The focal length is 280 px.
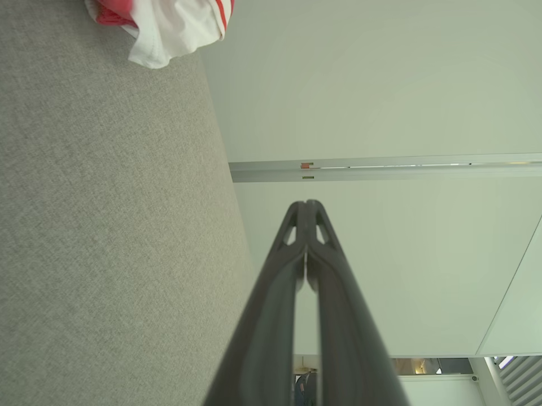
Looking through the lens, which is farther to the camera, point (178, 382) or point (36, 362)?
point (178, 382)

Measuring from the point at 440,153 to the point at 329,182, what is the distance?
0.312 m

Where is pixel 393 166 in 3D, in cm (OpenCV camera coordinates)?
(34.6, -10.4, 74.8)

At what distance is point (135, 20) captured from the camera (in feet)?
0.602

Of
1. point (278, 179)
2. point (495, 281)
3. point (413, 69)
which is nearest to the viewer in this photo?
point (413, 69)

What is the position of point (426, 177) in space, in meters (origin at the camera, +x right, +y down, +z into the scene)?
(0.449, -0.074, 0.752)

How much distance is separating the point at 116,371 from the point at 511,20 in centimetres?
86.1

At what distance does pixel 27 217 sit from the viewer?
0.150m

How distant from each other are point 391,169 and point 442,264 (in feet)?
1.432

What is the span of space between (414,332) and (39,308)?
1.337 metres

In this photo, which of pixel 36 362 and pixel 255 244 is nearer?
pixel 36 362

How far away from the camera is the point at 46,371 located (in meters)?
0.163

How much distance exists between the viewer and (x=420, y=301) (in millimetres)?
1038

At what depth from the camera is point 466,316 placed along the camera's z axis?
103.6 centimetres

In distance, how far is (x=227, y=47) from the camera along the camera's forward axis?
2.113 ft

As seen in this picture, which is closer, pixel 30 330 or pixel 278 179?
pixel 30 330

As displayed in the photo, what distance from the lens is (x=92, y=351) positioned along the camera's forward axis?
192mm

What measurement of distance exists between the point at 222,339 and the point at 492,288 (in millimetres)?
1039

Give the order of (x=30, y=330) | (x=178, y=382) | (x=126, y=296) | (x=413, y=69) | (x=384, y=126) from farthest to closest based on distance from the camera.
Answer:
(x=384, y=126), (x=413, y=69), (x=178, y=382), (x=126, y=296), (x=30, y=330)

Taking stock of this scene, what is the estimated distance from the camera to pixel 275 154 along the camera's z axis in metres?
0.788

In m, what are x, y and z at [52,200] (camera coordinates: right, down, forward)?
(-0.123, -0.002, 0.162)

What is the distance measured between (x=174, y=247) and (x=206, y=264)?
0.259 ft

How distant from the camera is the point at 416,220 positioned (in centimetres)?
83.8
